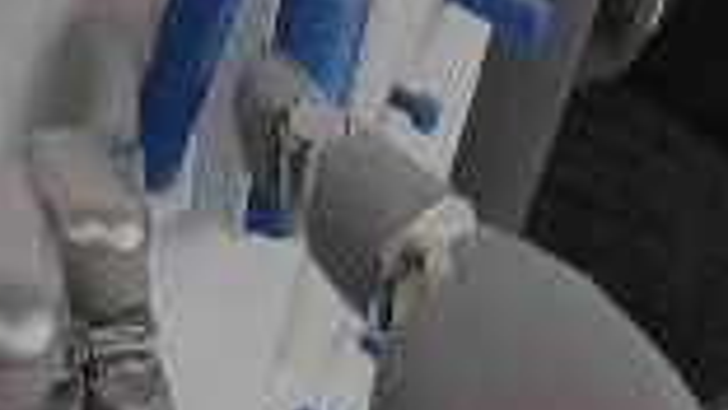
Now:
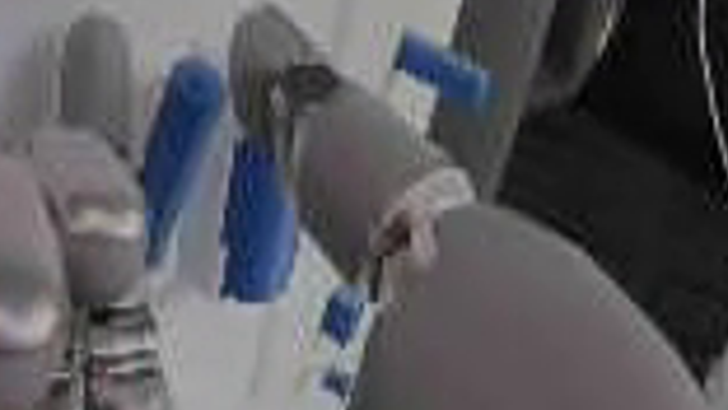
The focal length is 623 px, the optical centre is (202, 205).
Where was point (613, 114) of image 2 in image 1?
[664, 94]
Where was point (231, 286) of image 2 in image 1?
[256, 221]
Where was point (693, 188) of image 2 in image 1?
out of view
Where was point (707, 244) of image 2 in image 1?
out of view
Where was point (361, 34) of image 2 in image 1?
out of view
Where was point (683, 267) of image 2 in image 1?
out of view
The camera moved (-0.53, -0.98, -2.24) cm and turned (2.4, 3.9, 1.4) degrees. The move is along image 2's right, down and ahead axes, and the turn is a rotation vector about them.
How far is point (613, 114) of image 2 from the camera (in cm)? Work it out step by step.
Match in image 1: (664, 94)
Lens distortion: too large to triangulate
Depth by eye ≈ 257.6 cm
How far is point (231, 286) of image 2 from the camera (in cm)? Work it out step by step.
Match in image 1: (256, 221)
Lens distortion: too large to triangulate
Depth by eye ≈ 19.8 cm
